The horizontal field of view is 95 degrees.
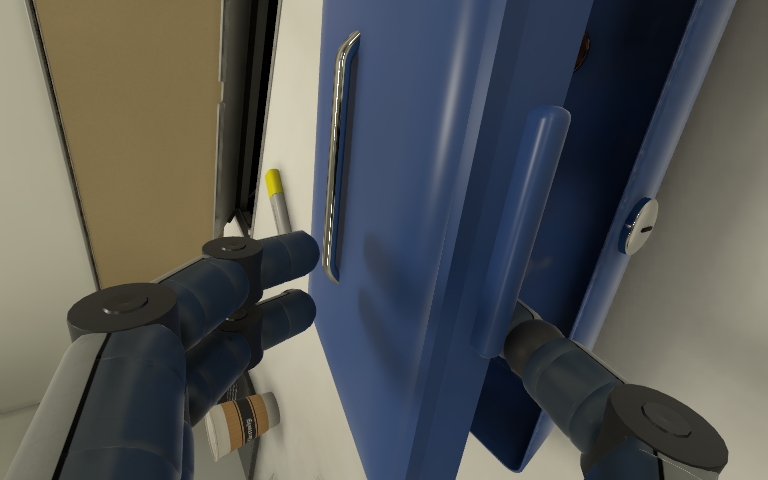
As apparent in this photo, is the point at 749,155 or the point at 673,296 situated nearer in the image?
the point at 749,155

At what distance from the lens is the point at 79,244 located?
75.1 centimetres

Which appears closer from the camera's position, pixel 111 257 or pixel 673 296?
pixel 673 296

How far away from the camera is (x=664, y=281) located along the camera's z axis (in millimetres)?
153

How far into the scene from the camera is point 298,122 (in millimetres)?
430

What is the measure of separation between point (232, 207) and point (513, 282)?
70.6cm

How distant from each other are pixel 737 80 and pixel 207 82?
2.346 feet

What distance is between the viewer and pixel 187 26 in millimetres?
568

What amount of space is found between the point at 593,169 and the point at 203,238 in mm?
872

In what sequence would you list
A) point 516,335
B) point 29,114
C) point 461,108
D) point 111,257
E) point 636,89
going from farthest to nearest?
1. point 111,257
2. point 29,114
3. point 636,89
4. point 516,335
5. point 461,108

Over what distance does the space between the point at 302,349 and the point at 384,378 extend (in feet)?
1.39

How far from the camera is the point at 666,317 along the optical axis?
15.4 centimetres

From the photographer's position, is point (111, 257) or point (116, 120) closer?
point (116, 120)

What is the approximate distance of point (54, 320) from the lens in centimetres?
83.9

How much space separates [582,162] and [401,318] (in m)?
0.13

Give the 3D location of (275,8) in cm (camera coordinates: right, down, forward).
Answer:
(-17.1, -36.5, 55.2)

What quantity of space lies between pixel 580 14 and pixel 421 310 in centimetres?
8.1

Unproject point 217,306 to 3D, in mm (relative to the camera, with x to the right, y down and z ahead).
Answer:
(-39, 16, 83)

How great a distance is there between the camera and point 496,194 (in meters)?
0.09

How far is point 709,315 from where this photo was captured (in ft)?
0.47

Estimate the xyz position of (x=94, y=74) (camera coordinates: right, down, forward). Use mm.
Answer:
(-452, -259, 547)

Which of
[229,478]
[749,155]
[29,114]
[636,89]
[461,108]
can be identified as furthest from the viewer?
[229,478]

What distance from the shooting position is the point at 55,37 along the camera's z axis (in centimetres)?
49.9
